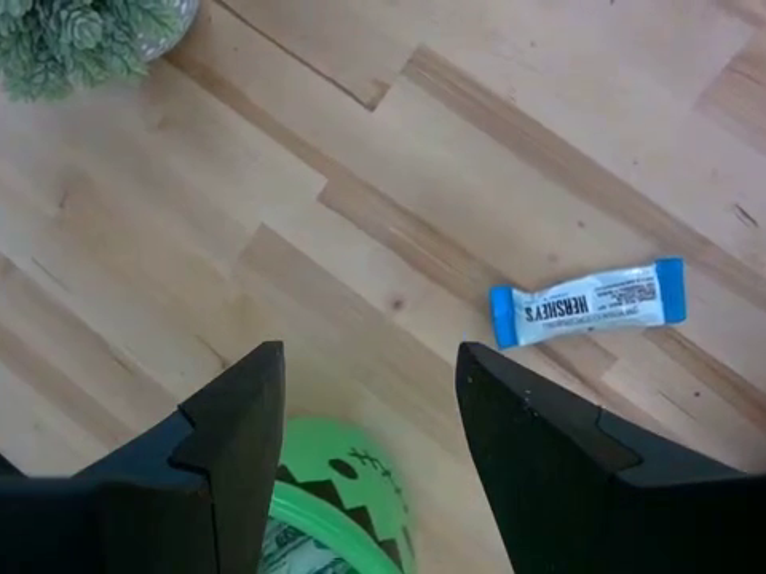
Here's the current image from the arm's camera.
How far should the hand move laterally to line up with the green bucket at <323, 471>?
Left 0.016 metres
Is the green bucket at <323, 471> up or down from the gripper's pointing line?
Down
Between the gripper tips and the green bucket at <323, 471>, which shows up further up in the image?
The gripper tips
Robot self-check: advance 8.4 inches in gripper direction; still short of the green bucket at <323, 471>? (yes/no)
No
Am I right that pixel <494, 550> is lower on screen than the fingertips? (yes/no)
Yes
